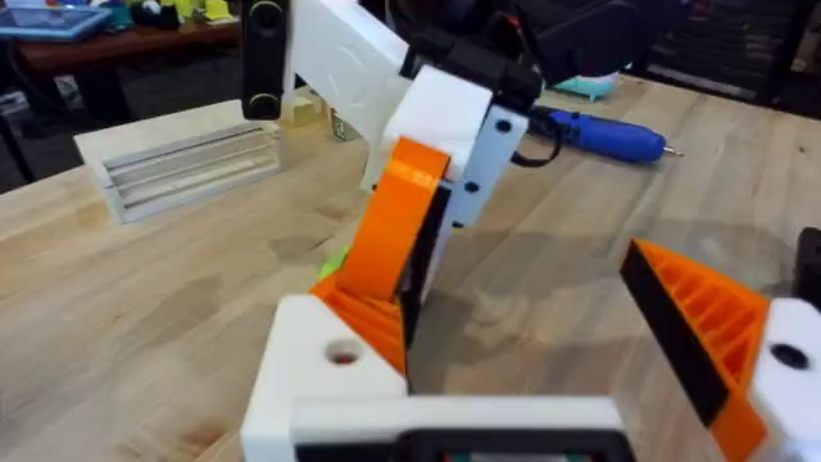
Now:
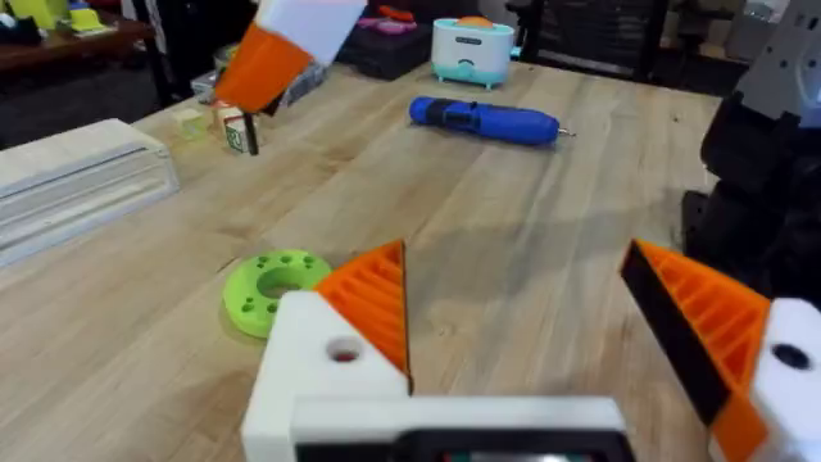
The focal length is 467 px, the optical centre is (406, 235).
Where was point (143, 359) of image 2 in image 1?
[242, 316]
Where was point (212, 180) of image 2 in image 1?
[314, 164]
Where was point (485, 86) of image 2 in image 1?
[588, 97]
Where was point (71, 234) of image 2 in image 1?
[192, 198]
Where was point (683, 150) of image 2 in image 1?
[806, 184]
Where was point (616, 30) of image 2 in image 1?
[741, 48]
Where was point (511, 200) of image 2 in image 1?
[604, 215]
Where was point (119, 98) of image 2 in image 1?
[235, 82]
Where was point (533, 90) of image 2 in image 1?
[640, 105]
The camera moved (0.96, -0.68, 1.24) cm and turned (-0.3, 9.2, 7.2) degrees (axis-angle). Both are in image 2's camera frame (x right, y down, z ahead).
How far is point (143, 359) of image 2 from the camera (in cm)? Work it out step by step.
Match in image 1: (242, 316)
Lens distortion: small
Without the rotation = (242, 316) rotated by (0.3, -9.2, -7.2) degrees = (165, 345)
Shift in x = 165 − 143 = 22 px
Pixels from centre = 165 − 406 = -241 px
Depth = (focal length × move right − pixels from centre × move ahead) / shift = (467 × 0.96 − (-241) × 1.24) / 22 = (448.32 − (-298.84)) / 22 = 747.16 / 22 = 34.0 cm
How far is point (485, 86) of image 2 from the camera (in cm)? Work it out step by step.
Match in image 1: (588, 97)
Lens distortion: small
Without the rotation = (588, 97) rotated by (0.3, -9.2, -7.2) degrees = (489, 84)
Shift in x = 489 − 485 = 4 px, too small to triangulate
Estimated depth ≈ 80.7 cm
